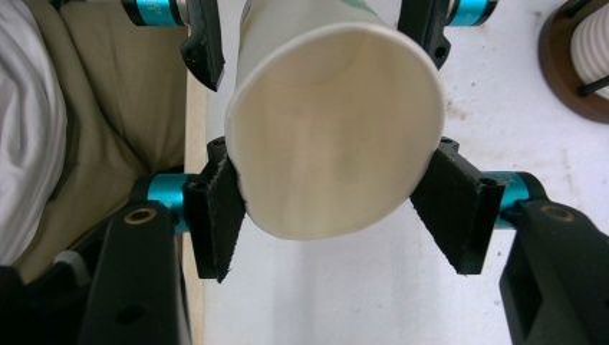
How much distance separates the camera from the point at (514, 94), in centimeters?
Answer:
It's 23.7 centimeters away.
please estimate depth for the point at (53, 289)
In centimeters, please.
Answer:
Looks like 6.1 centimeters.
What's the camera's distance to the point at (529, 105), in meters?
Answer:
It's about 0.236 meters away.
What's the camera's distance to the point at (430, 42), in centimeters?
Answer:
About 10.2 centimeters from the camera.
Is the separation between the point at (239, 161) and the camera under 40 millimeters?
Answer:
No
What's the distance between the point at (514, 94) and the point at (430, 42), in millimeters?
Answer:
I'd say 181 millimeters.
